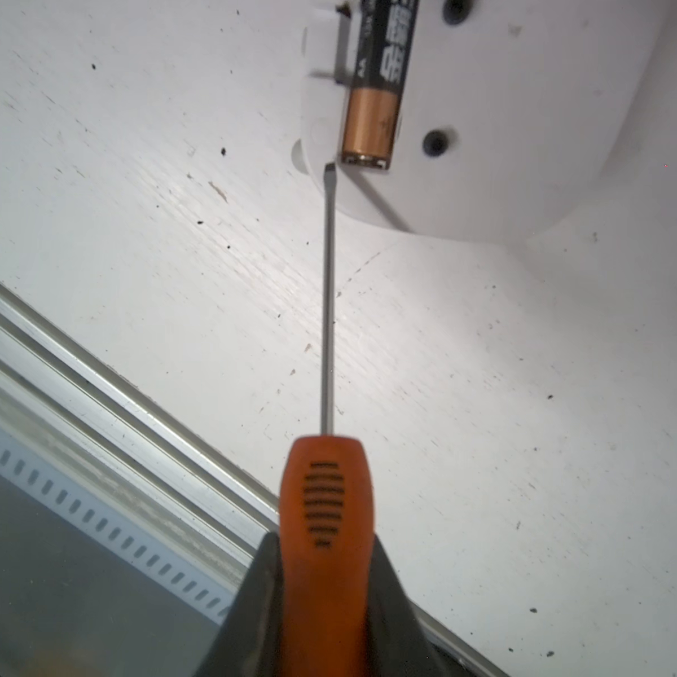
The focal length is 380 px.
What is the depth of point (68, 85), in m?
0.158
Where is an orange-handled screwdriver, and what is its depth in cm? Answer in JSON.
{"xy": [337, 537], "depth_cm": 6.8}
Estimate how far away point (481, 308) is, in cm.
16.5
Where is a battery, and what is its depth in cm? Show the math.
Pixel: (386, 31)
Opposite edges: (353, 78), (403, 85)
Apparent size = √((403 - 353)² + (85 - 78)²) = 50 px
True size ≈ 1.4 cm
Distance from the camera = focal length × true size / apparent size = 380 × 1.4 / 50 = 10.6 cm
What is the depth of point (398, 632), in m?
0.063
